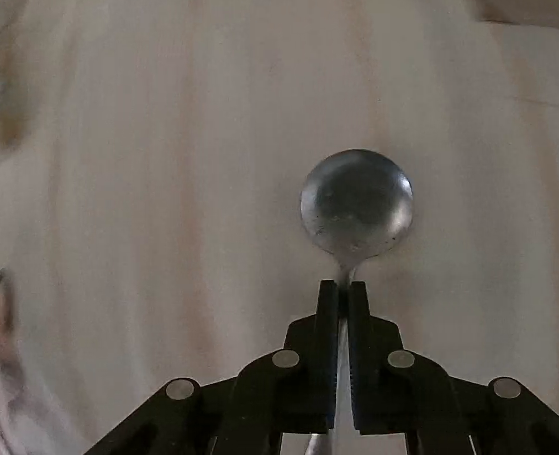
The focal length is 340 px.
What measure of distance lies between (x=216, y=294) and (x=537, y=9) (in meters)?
0.211

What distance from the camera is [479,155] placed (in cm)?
11.8

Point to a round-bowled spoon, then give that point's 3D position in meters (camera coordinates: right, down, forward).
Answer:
[355,202], at (0.027, -0.009, 0.120)

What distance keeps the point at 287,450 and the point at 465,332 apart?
0.089 m

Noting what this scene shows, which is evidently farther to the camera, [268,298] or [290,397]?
[268,298]

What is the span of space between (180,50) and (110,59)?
4.5 cm

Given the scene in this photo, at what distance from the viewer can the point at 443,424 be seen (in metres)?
0.052

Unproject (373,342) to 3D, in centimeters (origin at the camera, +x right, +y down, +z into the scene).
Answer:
(2.3, 3.0, 8.3)

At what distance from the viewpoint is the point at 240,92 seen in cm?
13.6

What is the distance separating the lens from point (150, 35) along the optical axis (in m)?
0.148

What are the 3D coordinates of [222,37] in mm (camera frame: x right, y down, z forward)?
(-30, -86, 140)

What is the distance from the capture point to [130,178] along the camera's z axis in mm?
143

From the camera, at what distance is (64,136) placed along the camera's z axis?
0.153 meters

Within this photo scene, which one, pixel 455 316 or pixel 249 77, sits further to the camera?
pixel 249 77

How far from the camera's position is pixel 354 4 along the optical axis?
131mm

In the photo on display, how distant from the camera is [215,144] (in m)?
0.137

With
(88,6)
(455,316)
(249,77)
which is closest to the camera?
(455,316)

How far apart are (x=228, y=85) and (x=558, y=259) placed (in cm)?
16.2
